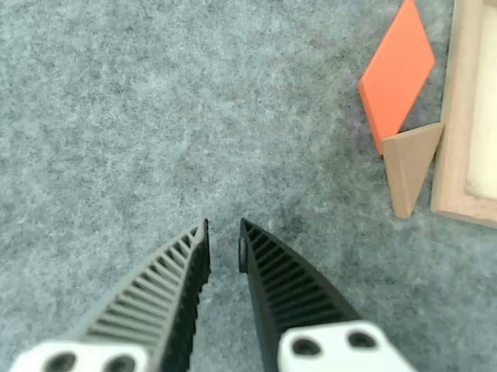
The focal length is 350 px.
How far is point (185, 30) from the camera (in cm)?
18.0
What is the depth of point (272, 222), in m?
0.17
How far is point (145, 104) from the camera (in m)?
0.17
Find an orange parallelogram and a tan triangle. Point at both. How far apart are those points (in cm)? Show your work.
Orange parallelogram: at (397, 70), depth ~ 16.8 cm
Tan triangle: at (411, 163), depth ~ 15.5 cm
Offset in the image plane ~ 4.5 cm
Depth offset = 16.8 - 15.5 = 1.3 cm
Distance = sqrt(offset in the image plane**2 + depth offset**2) = sqrt(4.5**2 + 1.3**2) = 4.7 cm
